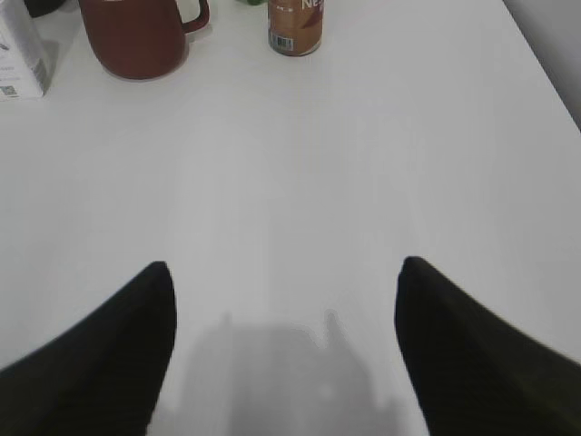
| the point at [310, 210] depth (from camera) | 32.2 centimeters. |
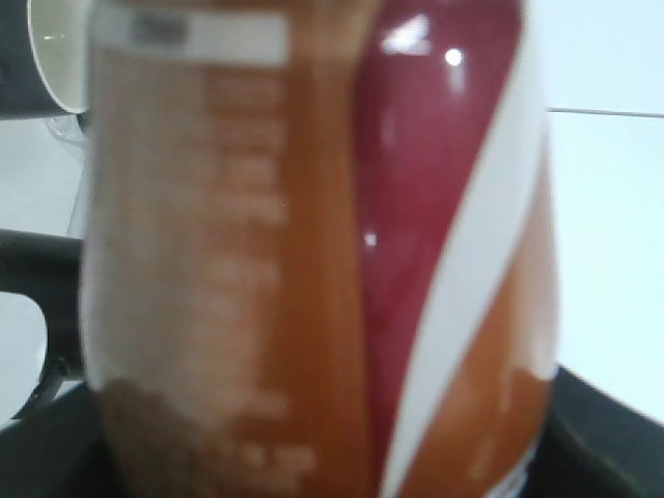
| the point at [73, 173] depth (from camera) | 49.3 centimeters. |
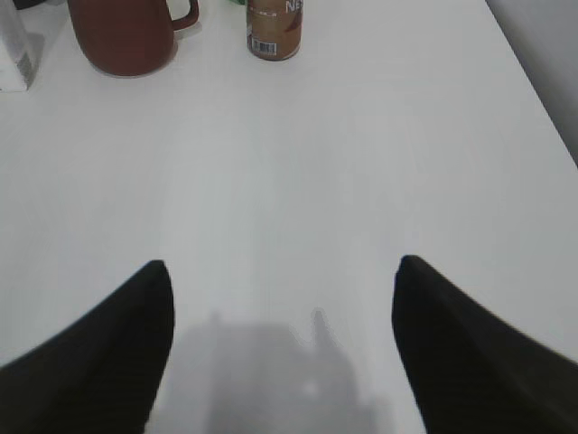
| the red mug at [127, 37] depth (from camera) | 37.2 centimeters. |
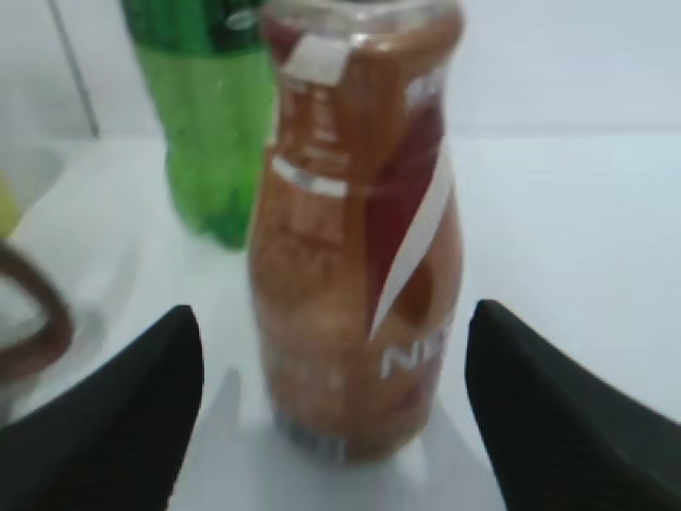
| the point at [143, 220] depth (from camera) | 33.6 centimeters. |
